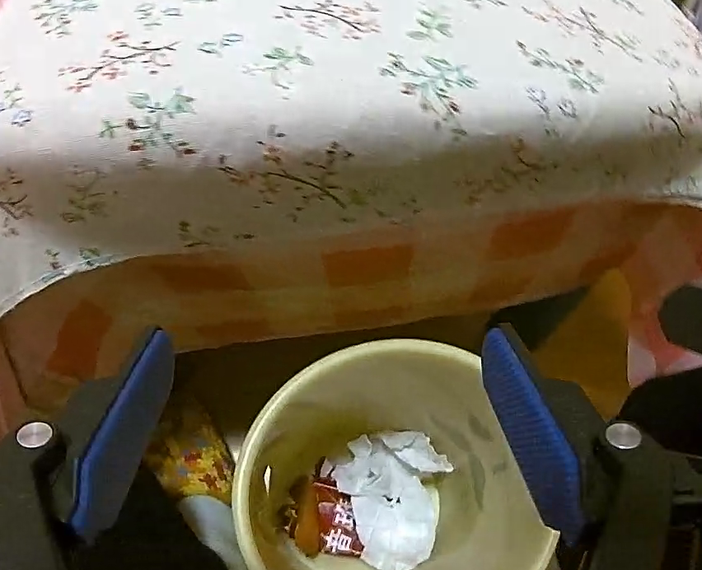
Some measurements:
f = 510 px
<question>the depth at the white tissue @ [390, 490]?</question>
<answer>49.3 cm</answer>
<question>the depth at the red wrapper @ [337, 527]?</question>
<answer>47.6 cm</answer>
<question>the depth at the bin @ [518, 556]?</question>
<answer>31.9 cm</answer>
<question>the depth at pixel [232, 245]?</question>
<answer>25.9 cm</answer>
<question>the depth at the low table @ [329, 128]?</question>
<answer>20.8 cm</answer>
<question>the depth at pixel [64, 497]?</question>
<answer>6.5 cm</answer>
